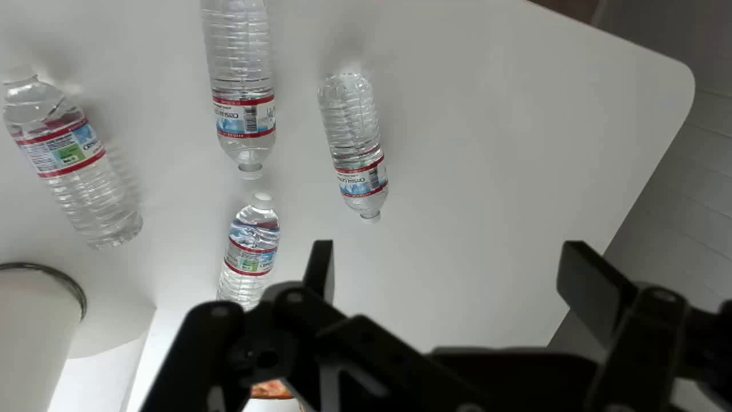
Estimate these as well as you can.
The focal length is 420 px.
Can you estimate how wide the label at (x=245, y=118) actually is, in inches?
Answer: 1.5in
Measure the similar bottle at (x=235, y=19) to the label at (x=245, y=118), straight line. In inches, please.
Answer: 3.7in
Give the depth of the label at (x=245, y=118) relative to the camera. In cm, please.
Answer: 44.2cm
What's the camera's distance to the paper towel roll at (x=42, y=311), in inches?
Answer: 19.3in
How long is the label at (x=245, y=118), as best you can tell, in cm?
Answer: 6.0cm
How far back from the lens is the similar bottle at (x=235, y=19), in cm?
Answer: 40.3cm
